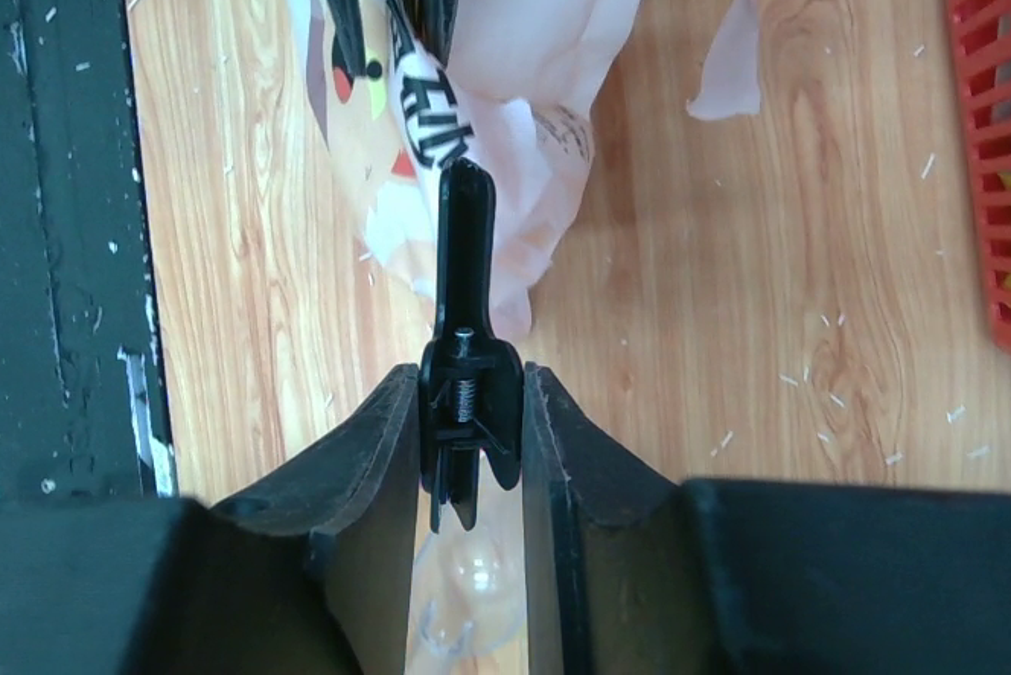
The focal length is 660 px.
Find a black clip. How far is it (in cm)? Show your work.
Pixel: (471, 366)
Opposite edges: (428, 345), (510, 345)
Span in pixels = 510 - 428 = 82 px
True span: about 1.8 cm
Distance = focal length * true span / span in pixels = 660 * 1.8 / 82 = 14.5 cm
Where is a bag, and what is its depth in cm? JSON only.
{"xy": [494, 110], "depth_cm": 21.0}
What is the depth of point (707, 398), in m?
0.33
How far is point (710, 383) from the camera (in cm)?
33.1
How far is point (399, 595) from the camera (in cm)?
10.7
